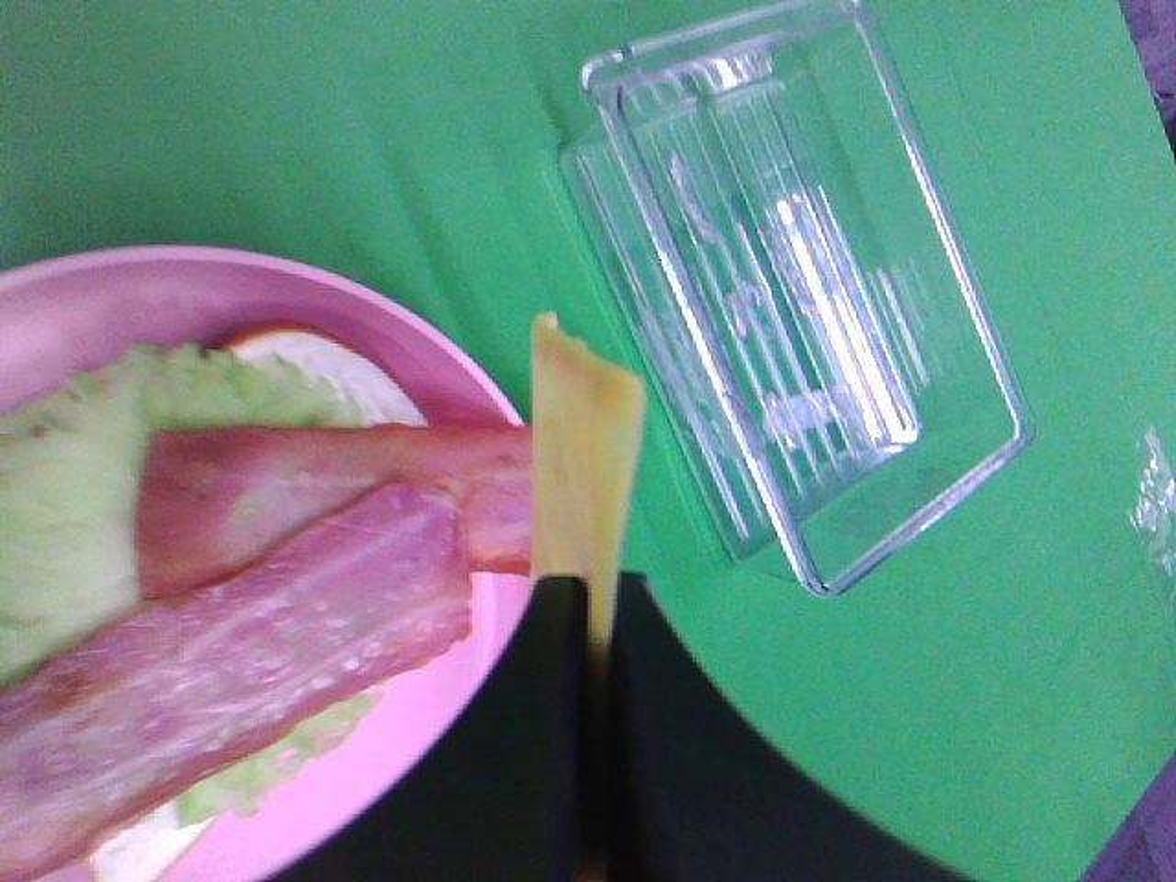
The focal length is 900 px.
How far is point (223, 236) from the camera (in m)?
0.270
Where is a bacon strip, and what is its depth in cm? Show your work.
Pixel: (206, 675)
Opposite edges: (175, 598), (260, 749)
Apparent size = √((260 - 175)² + (749 - 598)²) = 173 px
True size ≈ 4.3 cm
Depth = focal length × true size / apparent size = 900 × 4.3 / 173 = 22.4 cm
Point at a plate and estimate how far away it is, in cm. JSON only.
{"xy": [76, 311], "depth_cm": 23.0}
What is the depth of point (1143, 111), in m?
0.531
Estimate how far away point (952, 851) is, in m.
0.392
